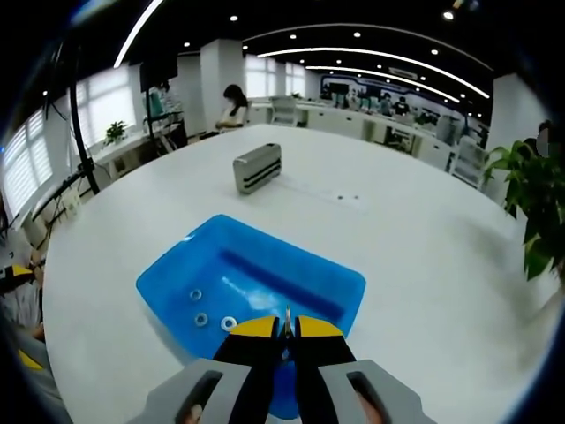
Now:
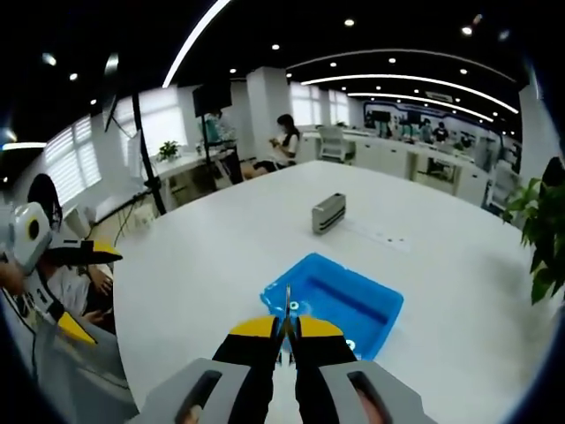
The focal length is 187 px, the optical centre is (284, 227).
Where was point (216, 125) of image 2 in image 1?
[162, 99]
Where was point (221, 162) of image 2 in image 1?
[166, 138]
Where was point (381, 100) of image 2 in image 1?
[341, 74]
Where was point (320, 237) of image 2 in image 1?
[246, 197]
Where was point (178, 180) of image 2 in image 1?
[126, 163]
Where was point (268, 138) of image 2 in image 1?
[218, 110]
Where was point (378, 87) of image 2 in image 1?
[338, 61]
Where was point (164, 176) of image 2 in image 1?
[108, 158]
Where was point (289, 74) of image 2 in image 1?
[245, 46]
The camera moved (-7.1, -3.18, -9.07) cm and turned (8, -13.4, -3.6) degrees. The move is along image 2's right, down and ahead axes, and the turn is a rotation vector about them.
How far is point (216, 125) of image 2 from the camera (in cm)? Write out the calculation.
In image 1: (162, 99)
Lens distortion: too large to triangulate
Depth ≈ 151.1 cm
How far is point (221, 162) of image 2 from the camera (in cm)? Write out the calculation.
In image 1: (166, 138)
Lens distortion: too large to triangulate
Depth ≈ 214.6 cm
